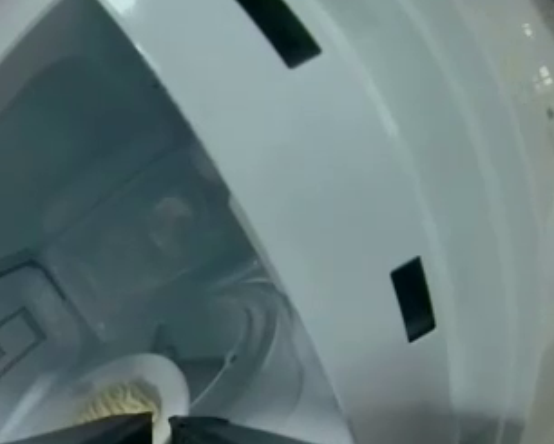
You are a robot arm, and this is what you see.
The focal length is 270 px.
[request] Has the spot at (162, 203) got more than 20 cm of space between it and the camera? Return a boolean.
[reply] true
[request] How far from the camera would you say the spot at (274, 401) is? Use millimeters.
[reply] 119 mm or so.
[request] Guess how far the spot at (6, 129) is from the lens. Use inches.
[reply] The camera is 2.8 in from the spot at (6, 129).
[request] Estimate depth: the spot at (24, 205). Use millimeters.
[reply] Roughly 146 mm from the viewpoint.
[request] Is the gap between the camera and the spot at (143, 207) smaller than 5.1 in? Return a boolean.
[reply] false
